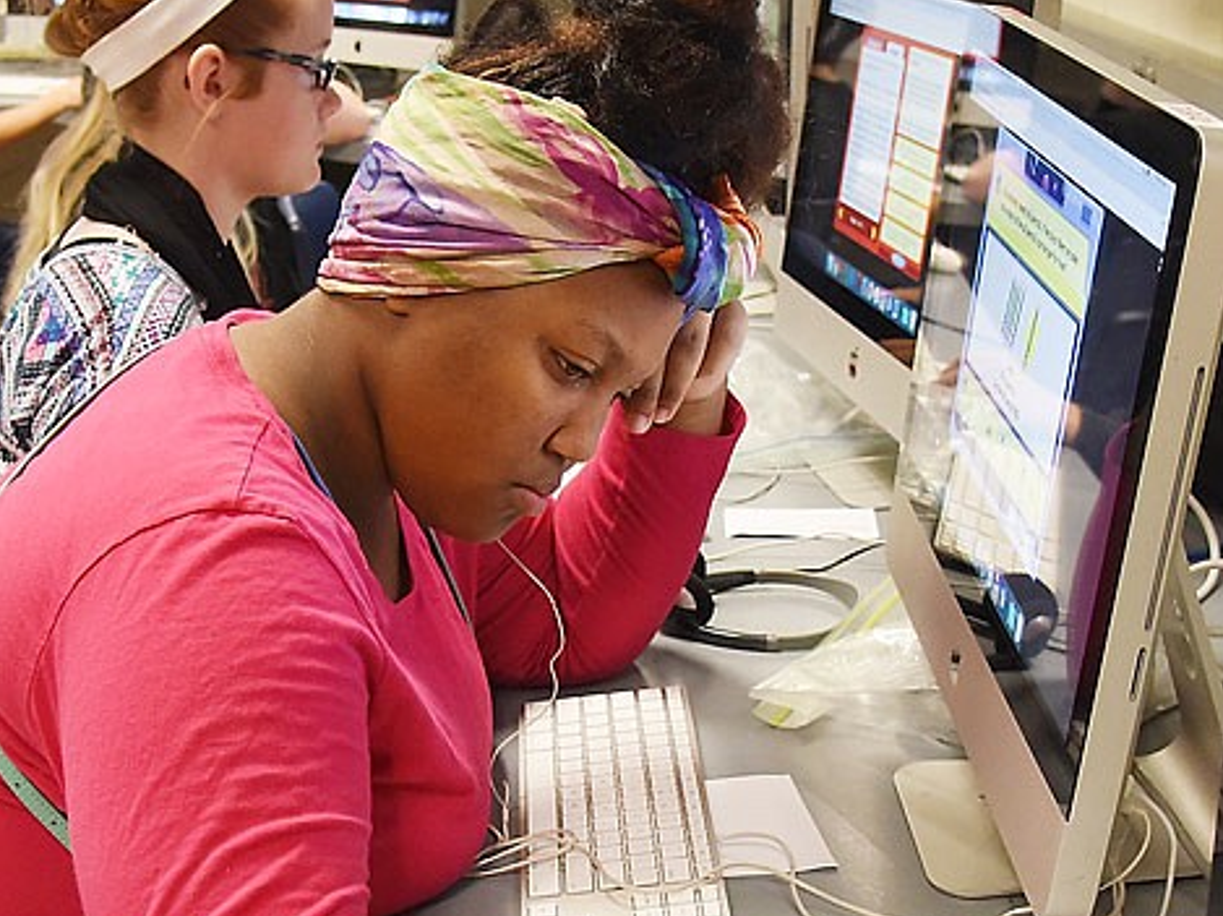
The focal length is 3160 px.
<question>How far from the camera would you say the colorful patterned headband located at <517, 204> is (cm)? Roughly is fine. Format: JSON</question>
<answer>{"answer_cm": 146}</answer>
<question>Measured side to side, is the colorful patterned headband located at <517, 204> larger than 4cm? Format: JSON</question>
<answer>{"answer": true}</answer>
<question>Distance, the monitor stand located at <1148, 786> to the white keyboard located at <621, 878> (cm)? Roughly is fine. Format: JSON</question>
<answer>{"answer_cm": 29}</answer>
